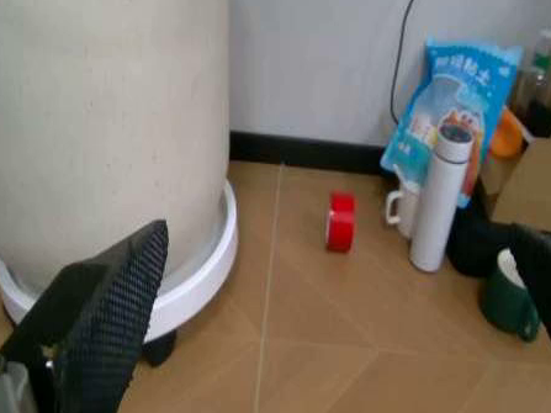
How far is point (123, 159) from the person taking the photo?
477 mm

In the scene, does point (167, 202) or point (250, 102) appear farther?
point (250, 102)

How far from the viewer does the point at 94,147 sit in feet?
1.495

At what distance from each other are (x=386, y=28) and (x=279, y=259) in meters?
0.464

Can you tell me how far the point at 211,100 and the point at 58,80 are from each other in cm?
18.7

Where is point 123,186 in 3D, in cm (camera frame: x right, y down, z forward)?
(-18.1, -1.7, 49.0)

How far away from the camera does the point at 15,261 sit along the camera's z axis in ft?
1.769

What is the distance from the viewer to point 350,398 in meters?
0.624

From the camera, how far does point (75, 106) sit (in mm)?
431

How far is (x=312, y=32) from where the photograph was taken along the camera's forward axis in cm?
92.9

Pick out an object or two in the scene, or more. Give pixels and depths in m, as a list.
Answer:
- red can [339, 222]: 0.795 m

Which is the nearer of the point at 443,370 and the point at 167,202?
the point at 167,202

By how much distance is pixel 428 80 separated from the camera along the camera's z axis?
882 mm

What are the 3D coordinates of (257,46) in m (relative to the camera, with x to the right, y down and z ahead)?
(-0.042, -0.283, 0.957)

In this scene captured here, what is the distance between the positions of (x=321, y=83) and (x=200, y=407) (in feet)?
2.059

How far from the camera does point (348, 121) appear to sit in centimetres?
101.0

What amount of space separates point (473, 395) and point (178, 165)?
1.766 feet

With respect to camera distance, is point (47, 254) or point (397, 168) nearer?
point (47, 254)
